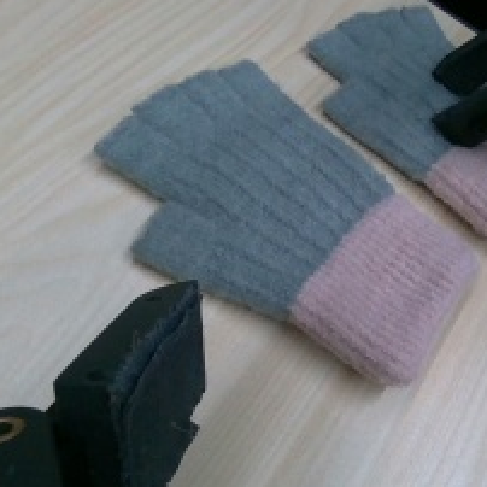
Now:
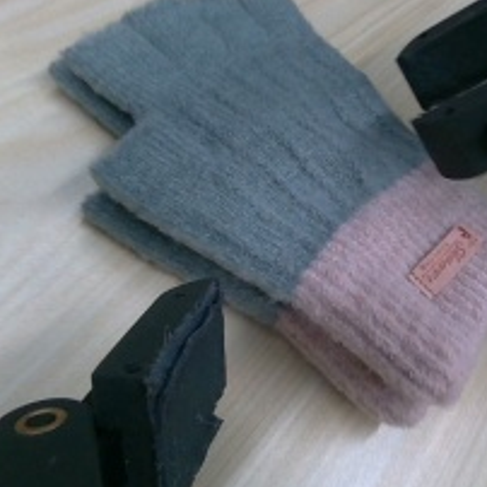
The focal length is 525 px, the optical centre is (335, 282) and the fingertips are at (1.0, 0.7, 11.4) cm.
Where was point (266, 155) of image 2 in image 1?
[253, 210]
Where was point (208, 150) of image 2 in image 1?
[207, 212]
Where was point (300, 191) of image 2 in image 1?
[283, 237]
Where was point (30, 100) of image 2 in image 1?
[85, 176]
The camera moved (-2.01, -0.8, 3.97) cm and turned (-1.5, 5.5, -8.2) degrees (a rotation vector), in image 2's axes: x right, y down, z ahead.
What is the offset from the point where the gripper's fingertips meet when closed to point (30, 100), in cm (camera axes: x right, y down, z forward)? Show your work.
Match in image 1: (85, 176)
Lens distortion: small
With the camera's turn undone = (85, 176) rotated by (1.5, -5.5, 8.2) degrees = (38, 115)
Shift in y = 115 - 100 = 15 px
Pixels from centre = 115 - 282 = -167 px
Depth = (focal length * move down - pixels from centre * move ahead) / shift = (525 * (-0.8) - (-167) * 3.97) / 15 = (-420 - (-662.99)) / 15 = 242.99 / 15 = 16.2 cm
Right of the camera = (x - centre x) * depth / focal length = (30 - 335) * 16.2 / 525 = -9.4 cm
Down from the camera = (y - centre y) * depth / focal length = (100 - 282) * 16.2 / 525 = -5.6 cm
Offset = (right, down, depth) - fingertips = (-9.4, -5.6, 16.2) - (1.0, 0.7, 11.4) = (-10.4, -6.3, 4.8) cm
If I closed now, would that point be between the fingertips? no
